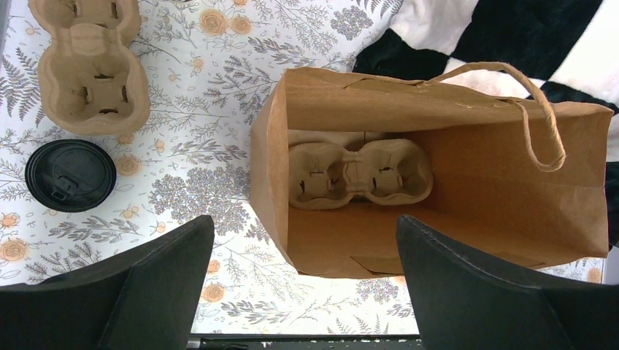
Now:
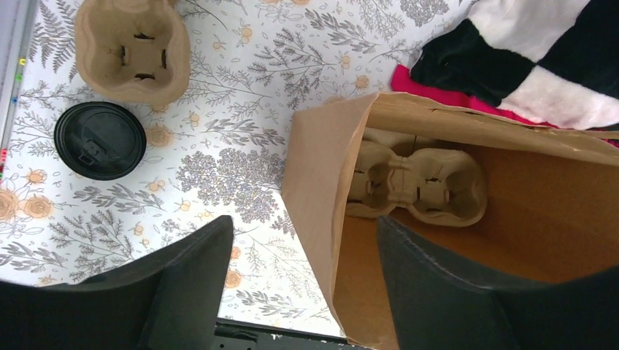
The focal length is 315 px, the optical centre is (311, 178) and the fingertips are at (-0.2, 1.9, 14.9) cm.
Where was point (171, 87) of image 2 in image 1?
[134, 116]
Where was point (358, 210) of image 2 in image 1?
[320, 203]
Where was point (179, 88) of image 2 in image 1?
[140, 116]
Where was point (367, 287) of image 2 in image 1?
[330, 255]
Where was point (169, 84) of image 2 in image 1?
[131, 114]
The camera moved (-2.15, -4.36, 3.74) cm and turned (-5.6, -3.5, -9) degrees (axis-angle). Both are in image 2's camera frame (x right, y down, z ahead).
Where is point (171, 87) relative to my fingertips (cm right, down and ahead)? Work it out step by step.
Match in image 1: (134, 116)
Lens distortion: small
With the camera's turn undone = (134, 116) rotated by (5.6, 3.5, 9) degrees = (168, 60)
Disparity in y = 60 - 87 = -27 px
Pixels from centre = 60 - 178 = -118 px
Depth = (focal length × move down - pixels from centre × move ahead) / disparity = (315 × (-4.36) - (-118) × 3.74) / (-27) = (-1373.4 - (-441.32)) / (-27) = -932.08 / (-27) = 34.5 cm
Right of the camera = (x - centre x) × depth / focal length = (171 - 311) × 34.5 / 315 = -15.3 cm
Down from the camera = (y - centre y) × depth / focal length = (87 - 178) × 34.5 / 315 = -10.0 cm
Offset = (right, down, depth) - fingertips = (-15.3, -10.0, 34.5) - (-0.2, 1.9, 14.9) = (-15.1, -11.9, 19.6) cm
Is that point where the fingertips would close? no
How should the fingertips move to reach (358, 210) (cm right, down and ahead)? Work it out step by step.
Match in image 1: (320, 203)
Lens distortion: small
With the camera's turn undone = (320, 203) rotated by (5.6, 3.5, 9) degrees = (338, 175)
Disparity in y = 175 - 210 = -35 px
Pixels from centre = 175 - 178 = -3 px
Depth = (focal length × move down - pixels from centre × move ahead) / disparity = (315 × (-4.36) - (-3) × 3.74) / (-35) = (-1373.4 - (-11.22)) / (-35) = -1362.18 / (-35) = 38.9 cm
Right of the camera = (x - centre x) × depth / focal length = (358 - 311) × 38.9 / 315 = 5.8 cm
Down from the camera = (y - centre y) × depth / focal length = (210 - 178) × 38.9 / 315 = 4.0 cm
Offset = (right, down, depth) - fingertips = (5.8, 4.0, 38.9) - (-0.2, 1.9, 14.9) = (6.0, 2.1, 24.0) cm
Is that point where the fingertips would close? no
